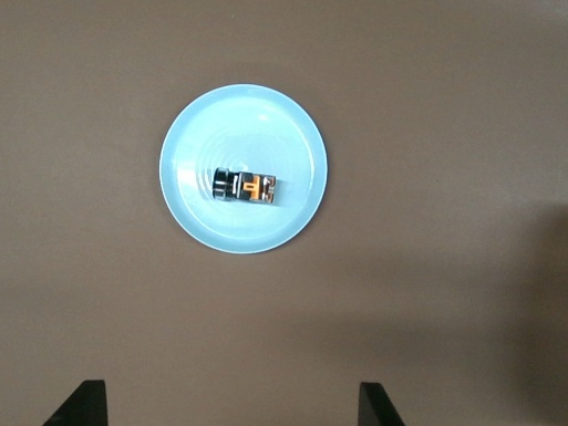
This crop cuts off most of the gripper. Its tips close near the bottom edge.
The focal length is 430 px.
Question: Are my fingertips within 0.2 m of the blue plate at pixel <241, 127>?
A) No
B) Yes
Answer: A

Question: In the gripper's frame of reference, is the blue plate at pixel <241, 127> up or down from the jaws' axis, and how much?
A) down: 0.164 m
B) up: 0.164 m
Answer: B

